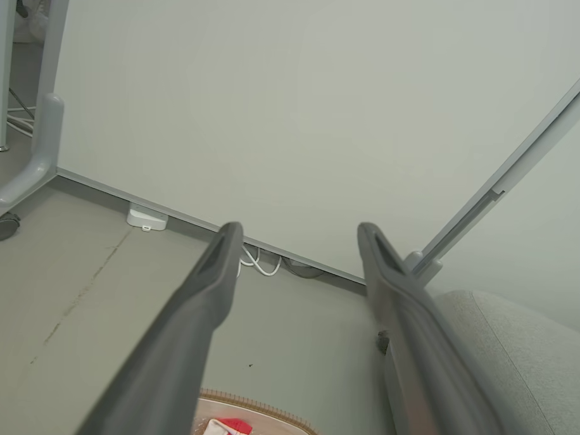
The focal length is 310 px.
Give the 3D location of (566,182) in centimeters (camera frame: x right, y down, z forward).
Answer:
(71.6, -9.0, 73.0)

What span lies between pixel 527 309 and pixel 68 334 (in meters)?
0.898

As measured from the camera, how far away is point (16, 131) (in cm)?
86.3

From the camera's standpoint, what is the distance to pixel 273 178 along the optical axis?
73.5 centimetres

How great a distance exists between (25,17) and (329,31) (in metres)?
1.459

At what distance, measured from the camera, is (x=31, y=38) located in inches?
50.89

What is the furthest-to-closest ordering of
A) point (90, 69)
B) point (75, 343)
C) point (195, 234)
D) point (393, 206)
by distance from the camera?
point (195, 234) → point (393, 206) → point (90, 69) → point (75, 343)

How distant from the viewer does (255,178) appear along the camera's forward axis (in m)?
0.735

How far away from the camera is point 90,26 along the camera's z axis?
0.561 m

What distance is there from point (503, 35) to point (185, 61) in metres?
0.622

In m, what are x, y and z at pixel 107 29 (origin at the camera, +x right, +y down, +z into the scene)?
(-0.331, -0.343, 0.563)

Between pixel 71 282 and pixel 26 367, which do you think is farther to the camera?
pixel 71 282

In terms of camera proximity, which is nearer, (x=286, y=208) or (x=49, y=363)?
(x=49, y=363)

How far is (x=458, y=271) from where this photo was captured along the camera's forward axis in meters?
0.915

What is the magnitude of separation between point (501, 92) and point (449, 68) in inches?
5.30

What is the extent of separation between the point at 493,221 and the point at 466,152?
0.808 ft

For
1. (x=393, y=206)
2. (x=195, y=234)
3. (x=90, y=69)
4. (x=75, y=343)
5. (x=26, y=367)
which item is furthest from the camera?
(x=195, y=234)

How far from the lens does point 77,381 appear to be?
1.621 ft

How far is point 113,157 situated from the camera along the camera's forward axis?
0.705 meters

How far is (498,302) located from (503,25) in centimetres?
54.8

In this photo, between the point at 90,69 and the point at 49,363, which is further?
the point at 90,69

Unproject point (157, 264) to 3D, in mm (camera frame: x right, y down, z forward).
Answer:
(-302, 110, 734)

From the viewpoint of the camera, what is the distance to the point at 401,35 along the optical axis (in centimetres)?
56.2
